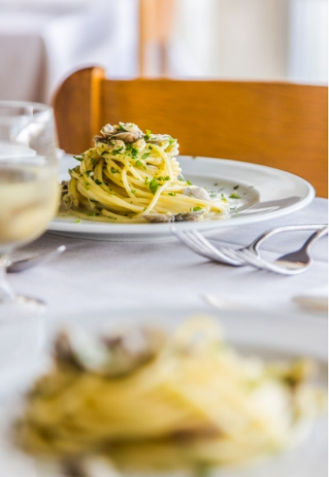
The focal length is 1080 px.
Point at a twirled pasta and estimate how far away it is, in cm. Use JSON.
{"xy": [167, 400], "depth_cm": 52.9}
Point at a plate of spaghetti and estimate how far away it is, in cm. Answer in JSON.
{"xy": [165, 189], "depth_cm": 101.2}
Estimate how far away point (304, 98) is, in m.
1.344
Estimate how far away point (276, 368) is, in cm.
56.1
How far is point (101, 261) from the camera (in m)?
0.854
